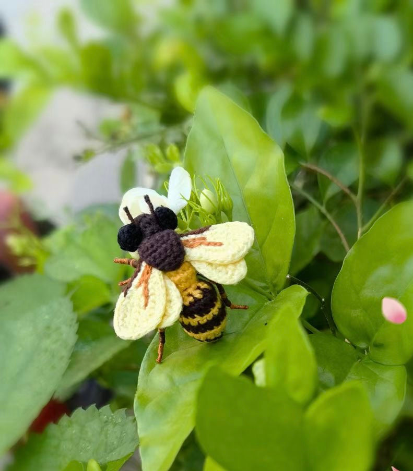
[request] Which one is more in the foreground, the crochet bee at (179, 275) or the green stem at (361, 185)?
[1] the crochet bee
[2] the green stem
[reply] [1]
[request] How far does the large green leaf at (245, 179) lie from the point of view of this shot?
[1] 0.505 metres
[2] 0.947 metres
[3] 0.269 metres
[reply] [3]
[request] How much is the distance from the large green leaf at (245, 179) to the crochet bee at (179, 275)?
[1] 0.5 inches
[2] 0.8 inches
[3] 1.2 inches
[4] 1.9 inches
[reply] [4]
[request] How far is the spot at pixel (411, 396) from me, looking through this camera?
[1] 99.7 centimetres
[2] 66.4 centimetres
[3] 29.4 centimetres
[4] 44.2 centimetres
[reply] [3]
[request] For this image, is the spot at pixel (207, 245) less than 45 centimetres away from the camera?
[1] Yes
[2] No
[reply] [1]
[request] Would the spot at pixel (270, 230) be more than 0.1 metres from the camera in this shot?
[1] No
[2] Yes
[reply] [2]
